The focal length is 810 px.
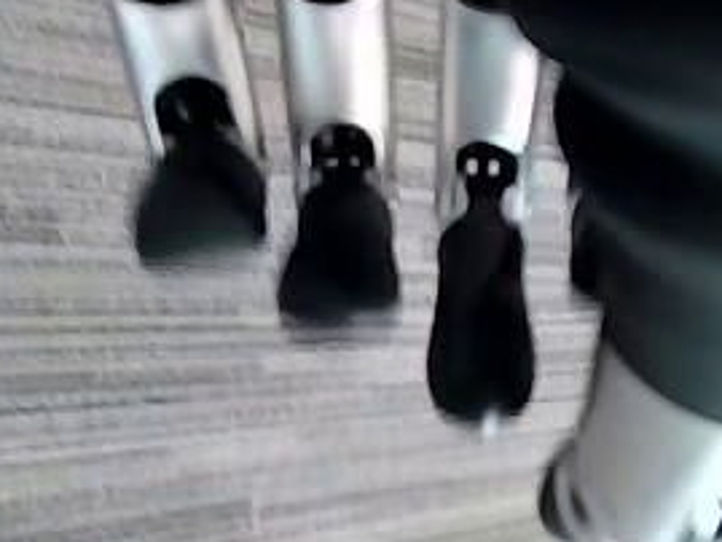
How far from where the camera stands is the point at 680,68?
7.2 centimetres

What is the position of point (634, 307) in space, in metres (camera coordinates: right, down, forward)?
(0.047, 0.006, 0.135)

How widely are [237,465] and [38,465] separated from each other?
0.148m

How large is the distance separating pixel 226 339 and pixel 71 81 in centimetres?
22.1

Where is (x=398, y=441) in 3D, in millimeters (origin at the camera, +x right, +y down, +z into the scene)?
(35, 159, 740)

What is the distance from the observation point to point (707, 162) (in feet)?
0.257

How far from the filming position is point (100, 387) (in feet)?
2.014

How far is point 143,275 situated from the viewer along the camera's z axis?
63.6cm

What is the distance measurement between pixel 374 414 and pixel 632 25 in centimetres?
67.8

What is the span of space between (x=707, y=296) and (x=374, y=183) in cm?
7.8

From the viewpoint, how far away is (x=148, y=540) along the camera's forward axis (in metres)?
0.623

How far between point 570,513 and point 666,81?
15.7cm

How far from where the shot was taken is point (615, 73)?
0.245 ft

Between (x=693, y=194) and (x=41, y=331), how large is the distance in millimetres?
580

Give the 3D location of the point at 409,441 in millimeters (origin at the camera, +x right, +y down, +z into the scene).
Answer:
(46, 160, 747)

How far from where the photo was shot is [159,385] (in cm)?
63.6

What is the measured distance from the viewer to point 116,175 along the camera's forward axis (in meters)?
0.631

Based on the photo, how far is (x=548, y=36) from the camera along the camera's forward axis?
0.074 metres
